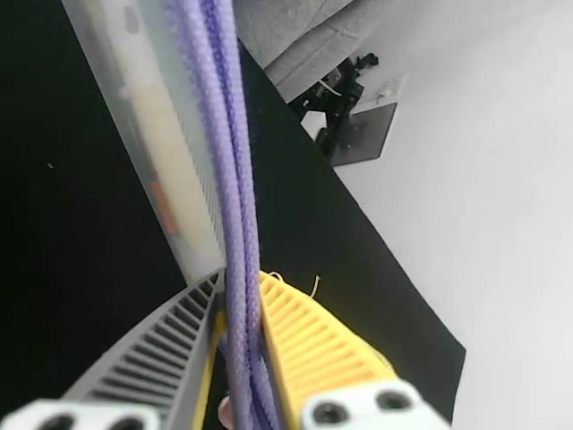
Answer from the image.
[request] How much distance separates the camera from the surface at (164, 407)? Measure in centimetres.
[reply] 8.4
